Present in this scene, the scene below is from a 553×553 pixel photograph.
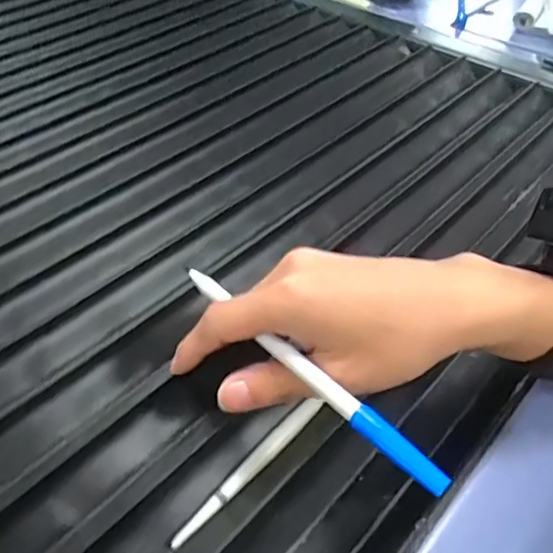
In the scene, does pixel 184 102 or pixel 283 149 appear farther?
pixel 184 102

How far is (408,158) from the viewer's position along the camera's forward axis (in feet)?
1.697

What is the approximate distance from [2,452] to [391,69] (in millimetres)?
502

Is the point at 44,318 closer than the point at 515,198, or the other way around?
the point at 44,318

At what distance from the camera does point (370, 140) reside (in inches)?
20.56

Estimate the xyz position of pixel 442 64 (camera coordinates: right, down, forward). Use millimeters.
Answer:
(184, -236, 601)

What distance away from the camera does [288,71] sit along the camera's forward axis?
0.589 metres

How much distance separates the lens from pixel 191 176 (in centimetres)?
46.4

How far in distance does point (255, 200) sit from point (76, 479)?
0.254m

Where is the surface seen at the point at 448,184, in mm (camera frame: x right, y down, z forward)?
(151, -81, 475)

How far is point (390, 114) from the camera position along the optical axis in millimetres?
548

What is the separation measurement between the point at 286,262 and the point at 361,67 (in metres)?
0.403

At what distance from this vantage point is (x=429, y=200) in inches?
18.22

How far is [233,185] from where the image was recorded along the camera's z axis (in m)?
0.462

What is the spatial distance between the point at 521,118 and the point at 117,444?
1.584ft

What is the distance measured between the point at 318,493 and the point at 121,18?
0.647 meters

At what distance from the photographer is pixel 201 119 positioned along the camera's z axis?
513 millimetres

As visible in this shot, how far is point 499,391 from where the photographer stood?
338 millimetres

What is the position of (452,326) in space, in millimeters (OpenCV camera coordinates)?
(85, 24, 261)

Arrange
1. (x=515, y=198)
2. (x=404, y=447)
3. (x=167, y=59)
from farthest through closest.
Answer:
(x=167, y=59) > (x=515, y=198) > (x=404, y=447)

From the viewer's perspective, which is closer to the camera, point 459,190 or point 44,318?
point 44,318

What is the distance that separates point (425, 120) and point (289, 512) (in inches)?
16.31

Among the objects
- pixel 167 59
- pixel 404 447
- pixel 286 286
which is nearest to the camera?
pixel 404 447
